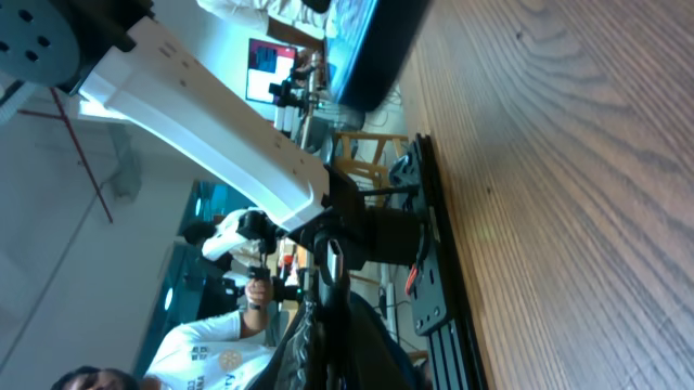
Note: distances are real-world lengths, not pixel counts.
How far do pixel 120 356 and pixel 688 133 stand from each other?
4.579 meters

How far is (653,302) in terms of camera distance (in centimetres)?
18.0

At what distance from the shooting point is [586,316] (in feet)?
0.705

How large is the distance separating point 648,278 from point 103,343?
14.863 feet

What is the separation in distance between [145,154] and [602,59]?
198.22 inches

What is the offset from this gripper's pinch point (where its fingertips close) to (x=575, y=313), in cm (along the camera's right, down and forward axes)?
(14.8, 4.2, 12.8)

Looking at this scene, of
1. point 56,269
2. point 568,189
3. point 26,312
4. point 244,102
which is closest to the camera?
point 568,189

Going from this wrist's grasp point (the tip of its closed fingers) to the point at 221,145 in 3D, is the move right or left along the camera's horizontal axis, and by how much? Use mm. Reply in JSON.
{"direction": "left", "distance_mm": 94}

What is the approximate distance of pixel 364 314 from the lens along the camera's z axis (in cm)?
8.4

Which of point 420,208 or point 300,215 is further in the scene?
point 420,208

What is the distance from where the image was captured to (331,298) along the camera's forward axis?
3.23 inches

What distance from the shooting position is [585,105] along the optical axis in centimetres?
24.1

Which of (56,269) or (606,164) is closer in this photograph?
(606,164)

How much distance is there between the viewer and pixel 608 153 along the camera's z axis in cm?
21.8

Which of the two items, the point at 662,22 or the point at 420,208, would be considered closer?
the point at 662,22

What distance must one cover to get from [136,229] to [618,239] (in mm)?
4695

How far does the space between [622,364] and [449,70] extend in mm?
369

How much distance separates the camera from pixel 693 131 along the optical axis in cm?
17.5

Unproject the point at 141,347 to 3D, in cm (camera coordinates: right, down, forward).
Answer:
(-214.9, 163.1, 369.5)

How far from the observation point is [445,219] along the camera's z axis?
40.0 cm

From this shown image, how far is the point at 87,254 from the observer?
12.257 feet

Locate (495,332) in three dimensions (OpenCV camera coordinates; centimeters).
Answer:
(12.7, 11.7, 29.4)

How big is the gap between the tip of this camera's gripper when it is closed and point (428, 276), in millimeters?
289

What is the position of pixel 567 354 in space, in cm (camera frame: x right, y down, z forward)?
(14.4, 10.4, 22.3)

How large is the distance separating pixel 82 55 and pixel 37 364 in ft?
14.169

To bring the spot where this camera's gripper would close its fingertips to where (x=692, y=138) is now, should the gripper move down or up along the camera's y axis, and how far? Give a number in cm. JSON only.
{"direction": "up", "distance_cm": 6.3}

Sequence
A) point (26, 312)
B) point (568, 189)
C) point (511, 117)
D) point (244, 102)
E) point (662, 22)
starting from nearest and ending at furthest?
point (662, 22), point (568, 189), point (244, 102), point (511, 117), point (26, 312)
